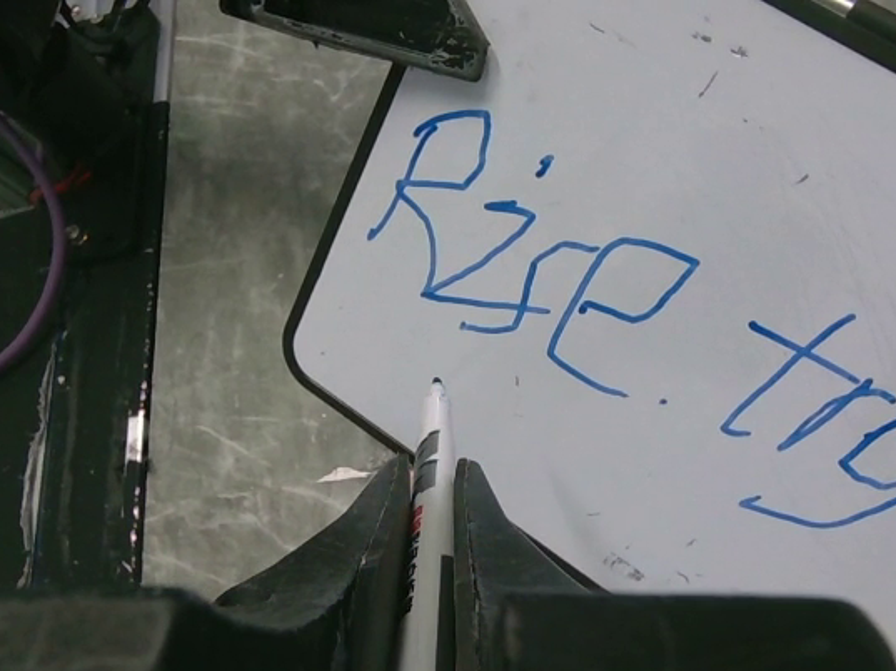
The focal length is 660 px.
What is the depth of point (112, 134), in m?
0.41
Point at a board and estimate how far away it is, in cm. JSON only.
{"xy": [671, 249], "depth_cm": 22.2}
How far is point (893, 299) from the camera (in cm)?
20.2
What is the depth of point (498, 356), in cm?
25.5
